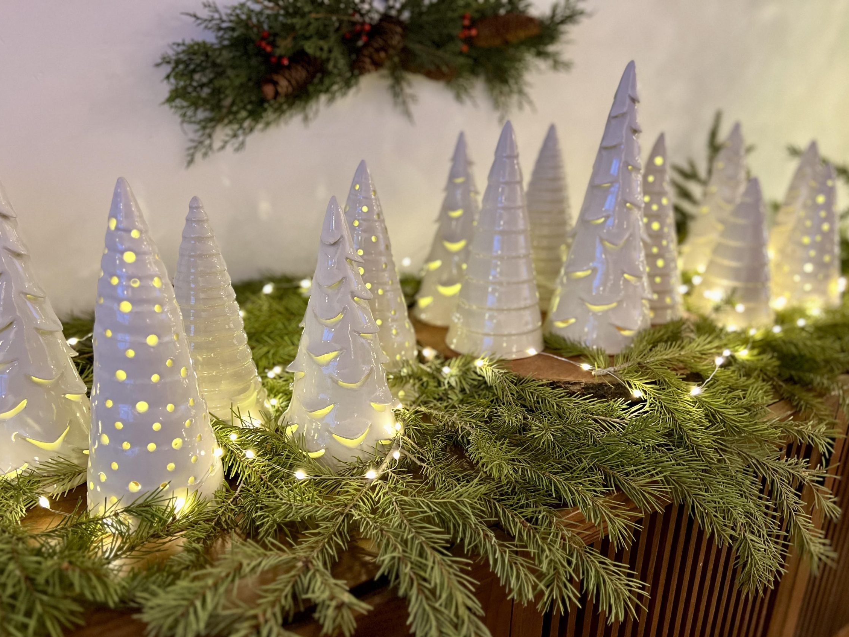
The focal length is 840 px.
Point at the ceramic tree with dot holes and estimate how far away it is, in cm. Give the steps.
Location: (142, 378)
Edge pixels: (122, 178), (163, 496)
Size in the image = √((163 − 122)² + (496 − 178)²) = 321 px
Real size ≈ 21.3 cm
Depth = focal length × real size / size in the image = 840 × 21.3 / 321 = 55.7 cm
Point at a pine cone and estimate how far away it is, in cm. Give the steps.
Location: (505, 30)
Edge pixels: (473, 38), (541, 23)
Size in the image = √((541 − 473)² + (38 − 23)²) = 70 px
Real size ≈ 7.2 cm
Depth = focal length × real size / size in the image = 840 × 7.2 / 70 = 86.4 cm
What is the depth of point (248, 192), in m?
0.854
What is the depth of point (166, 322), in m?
0.548
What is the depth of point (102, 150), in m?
0.751
